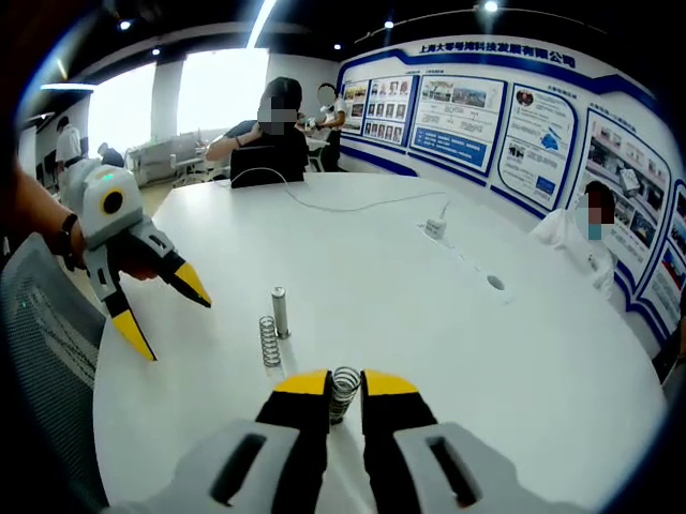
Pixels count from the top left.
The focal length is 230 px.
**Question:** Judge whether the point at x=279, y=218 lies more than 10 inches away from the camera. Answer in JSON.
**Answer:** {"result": true}

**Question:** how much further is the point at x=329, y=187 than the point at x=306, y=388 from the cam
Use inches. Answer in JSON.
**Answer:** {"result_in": 22.0}

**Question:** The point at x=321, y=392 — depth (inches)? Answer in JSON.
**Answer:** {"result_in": 3.1}

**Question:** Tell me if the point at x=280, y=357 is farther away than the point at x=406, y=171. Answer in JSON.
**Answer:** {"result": false}

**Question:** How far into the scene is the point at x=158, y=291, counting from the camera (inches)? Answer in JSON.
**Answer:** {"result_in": 8.7}

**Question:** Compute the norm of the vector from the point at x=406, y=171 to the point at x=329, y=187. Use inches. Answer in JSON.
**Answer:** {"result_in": 98.6}

